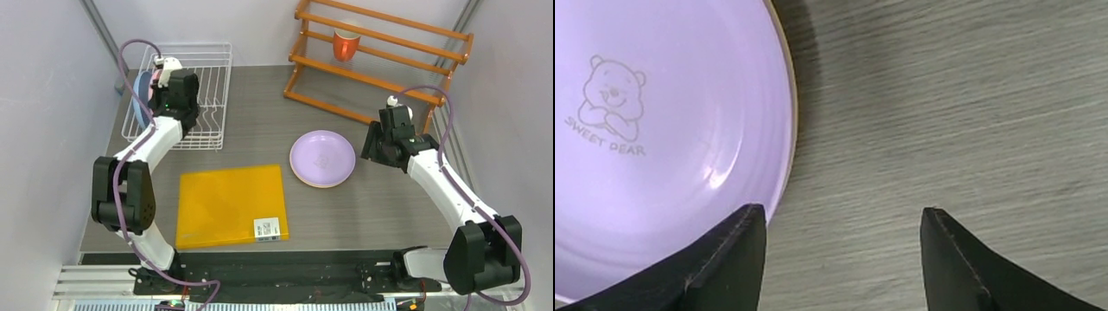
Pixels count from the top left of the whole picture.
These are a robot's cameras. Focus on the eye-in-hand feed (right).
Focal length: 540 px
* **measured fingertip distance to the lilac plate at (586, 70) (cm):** 17
